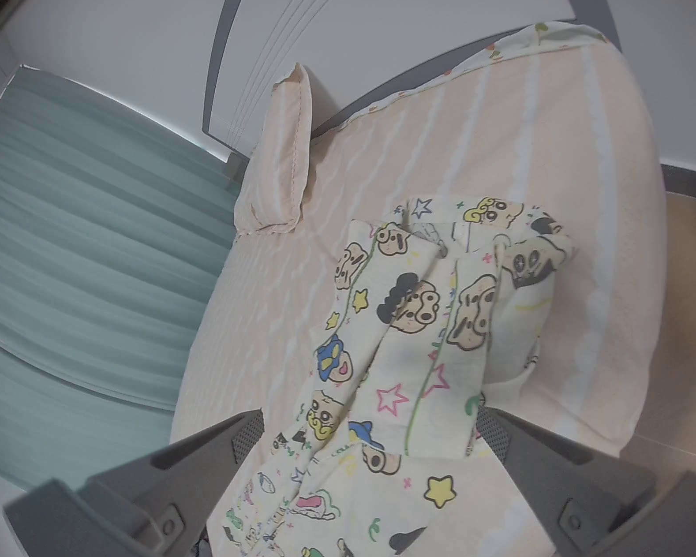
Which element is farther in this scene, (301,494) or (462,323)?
(301,494)

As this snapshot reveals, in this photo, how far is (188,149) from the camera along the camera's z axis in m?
1.24

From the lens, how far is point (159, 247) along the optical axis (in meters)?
1.22

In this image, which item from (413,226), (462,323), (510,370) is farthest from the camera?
(413,226)

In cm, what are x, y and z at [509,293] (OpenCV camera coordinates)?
(9.9, 0.8, 12.1)

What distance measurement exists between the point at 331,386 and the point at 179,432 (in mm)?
1300

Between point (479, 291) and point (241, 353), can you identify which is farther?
point (241, 353)

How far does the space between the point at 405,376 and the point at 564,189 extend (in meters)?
0.19

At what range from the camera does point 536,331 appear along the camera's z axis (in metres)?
0.11

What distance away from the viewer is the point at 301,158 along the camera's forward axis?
530 millimetres

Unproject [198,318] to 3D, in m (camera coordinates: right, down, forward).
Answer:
(-1.027, 0.255, 1.400)

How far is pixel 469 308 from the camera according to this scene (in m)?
0.13

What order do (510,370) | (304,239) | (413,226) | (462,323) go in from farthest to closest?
(304,239) > (413,226) > (462,323) > (510,370)

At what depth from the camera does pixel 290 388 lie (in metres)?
0.28

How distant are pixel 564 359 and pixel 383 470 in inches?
5.64

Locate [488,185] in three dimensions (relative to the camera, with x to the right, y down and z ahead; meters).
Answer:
(0.131, -0.091, 0.187)

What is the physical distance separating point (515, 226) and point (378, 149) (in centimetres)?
30.3

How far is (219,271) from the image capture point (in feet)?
4.84

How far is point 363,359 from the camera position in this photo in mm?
179

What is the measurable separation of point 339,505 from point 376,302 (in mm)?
185

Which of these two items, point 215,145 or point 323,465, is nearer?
point 323,465

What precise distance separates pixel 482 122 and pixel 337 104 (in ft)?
1.64

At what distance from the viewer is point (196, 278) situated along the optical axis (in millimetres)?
1378
